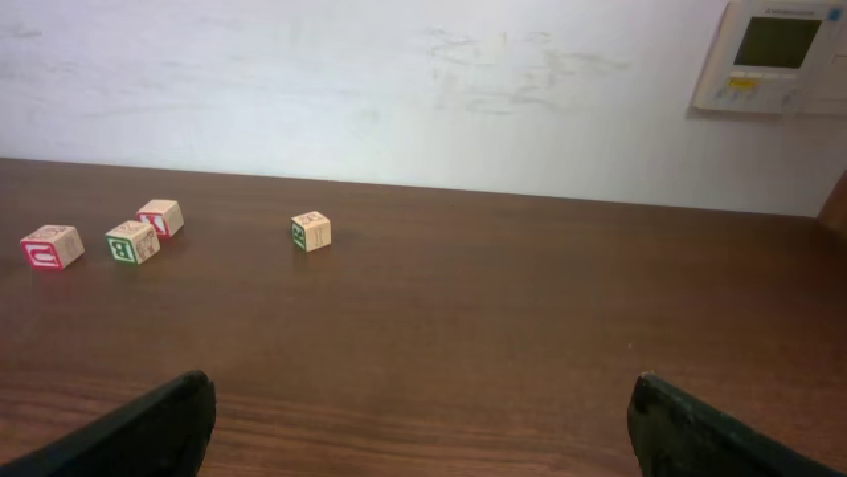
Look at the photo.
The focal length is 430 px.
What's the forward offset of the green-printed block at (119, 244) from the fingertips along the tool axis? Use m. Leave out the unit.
0.298

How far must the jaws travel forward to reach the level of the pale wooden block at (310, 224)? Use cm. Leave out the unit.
34.5

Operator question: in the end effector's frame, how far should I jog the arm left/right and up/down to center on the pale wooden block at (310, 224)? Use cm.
11.8 to the left, 10.5 down

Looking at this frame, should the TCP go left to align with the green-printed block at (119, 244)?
Yes.

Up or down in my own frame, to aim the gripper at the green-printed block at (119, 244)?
down

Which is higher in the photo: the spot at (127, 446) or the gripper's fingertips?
The gripper's fingertips.

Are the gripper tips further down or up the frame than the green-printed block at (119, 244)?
Down.

